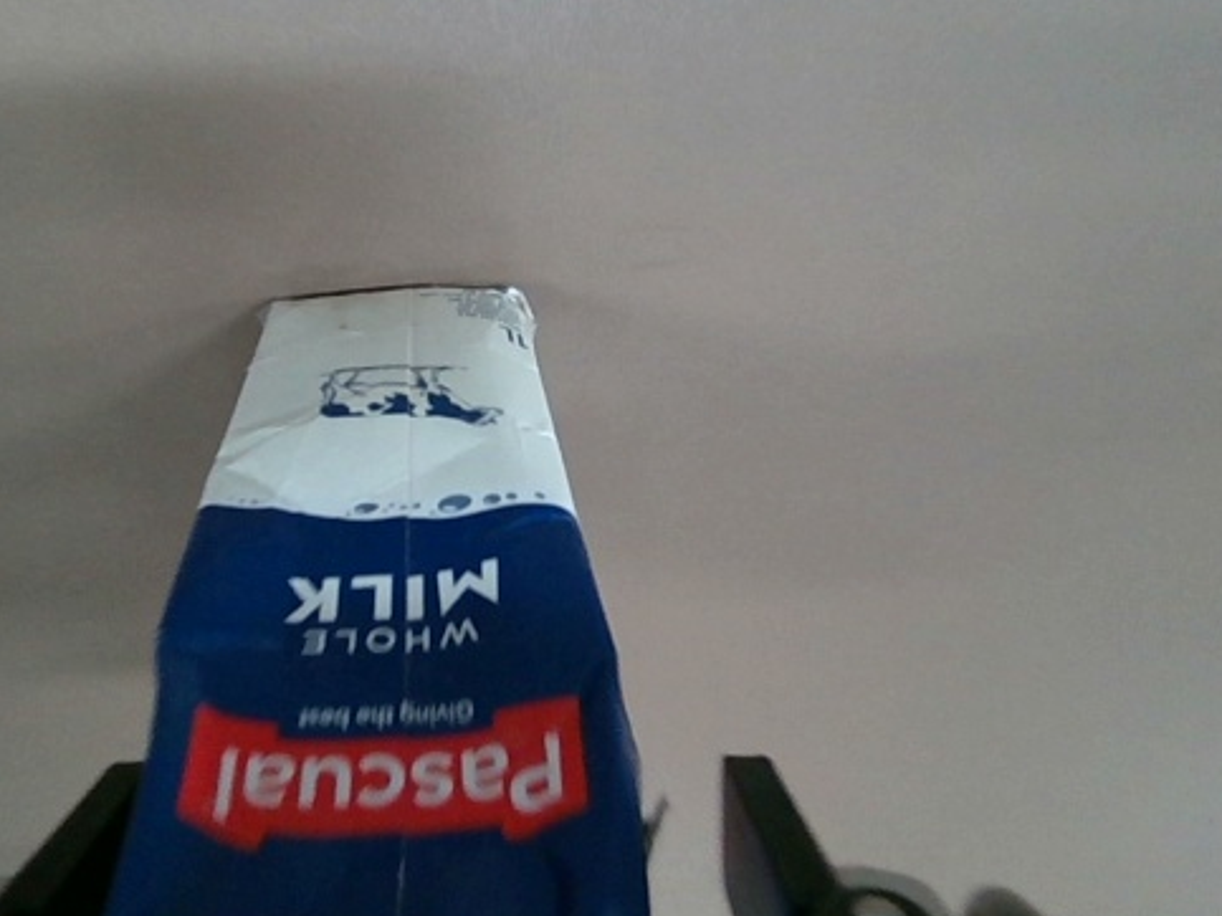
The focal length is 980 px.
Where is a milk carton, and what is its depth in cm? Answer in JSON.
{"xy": [385, 828], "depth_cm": 12.6}
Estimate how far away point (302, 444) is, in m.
0.20
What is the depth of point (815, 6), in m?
0.27
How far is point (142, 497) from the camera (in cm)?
29.7
